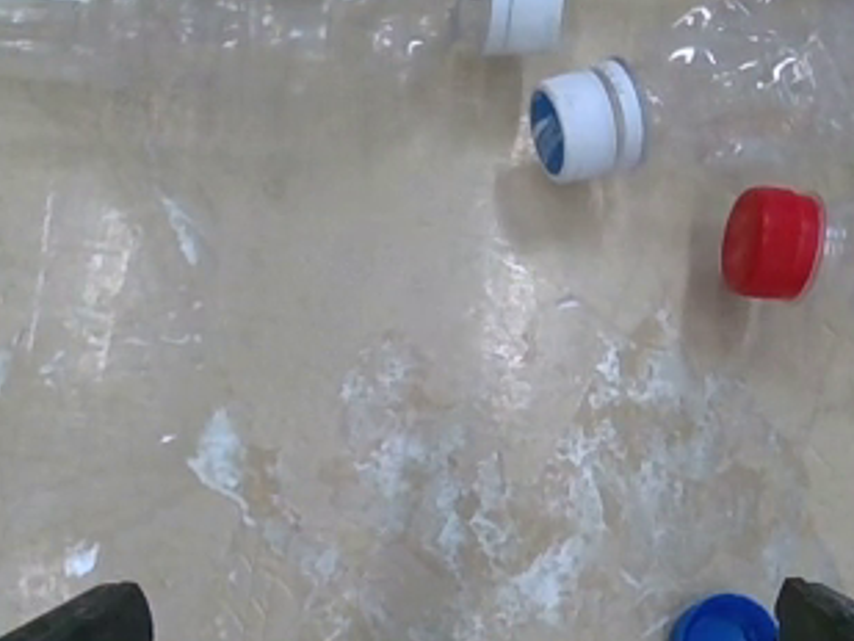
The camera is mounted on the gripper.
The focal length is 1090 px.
[INFO] the red cap seen at (x=775, y=225) breadth: 0.029 meters
[INFO] line length the blue cap seen at (x=728, y=639) to the blue label seen at (x=543, y=117): 0.161 meters
